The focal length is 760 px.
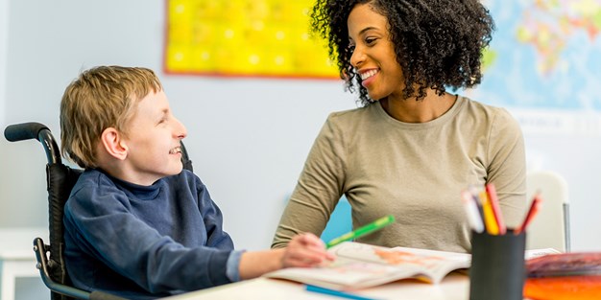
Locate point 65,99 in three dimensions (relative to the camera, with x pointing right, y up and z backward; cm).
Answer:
(-43, 9, -139)

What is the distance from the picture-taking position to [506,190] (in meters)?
1.60

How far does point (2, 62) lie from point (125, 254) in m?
1.35

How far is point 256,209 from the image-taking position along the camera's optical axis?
8.39 feet

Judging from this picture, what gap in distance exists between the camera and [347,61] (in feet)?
5.99

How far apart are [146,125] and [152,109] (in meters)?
0.03

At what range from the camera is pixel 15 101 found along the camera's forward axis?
229 centimetres

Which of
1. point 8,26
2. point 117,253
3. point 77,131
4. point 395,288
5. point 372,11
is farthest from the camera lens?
point 8,26

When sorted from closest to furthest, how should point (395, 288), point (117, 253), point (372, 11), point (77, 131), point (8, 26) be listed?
point (395, 288), point (117, 253), point (77, 131), point (372, 11), point (8, 26)

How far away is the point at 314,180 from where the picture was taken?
5.47 feet

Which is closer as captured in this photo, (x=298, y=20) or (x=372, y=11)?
(x=372, y=11)

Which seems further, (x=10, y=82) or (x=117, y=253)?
(x=10, y=82)

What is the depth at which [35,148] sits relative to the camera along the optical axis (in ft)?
7.56

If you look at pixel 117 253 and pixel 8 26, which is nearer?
pixel 117 253

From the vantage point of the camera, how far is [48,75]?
2.32 m

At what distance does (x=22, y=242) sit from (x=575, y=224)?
2054mm

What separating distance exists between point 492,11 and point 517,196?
1.49 m

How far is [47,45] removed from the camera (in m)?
2.32

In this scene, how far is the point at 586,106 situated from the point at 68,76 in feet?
6.48

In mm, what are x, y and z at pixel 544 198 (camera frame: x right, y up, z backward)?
(647, -130, -2000)

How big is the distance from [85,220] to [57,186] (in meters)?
0.15

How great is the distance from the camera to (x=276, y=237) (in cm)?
162

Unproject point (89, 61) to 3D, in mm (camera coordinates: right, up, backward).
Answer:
(-656, 275, -2350)
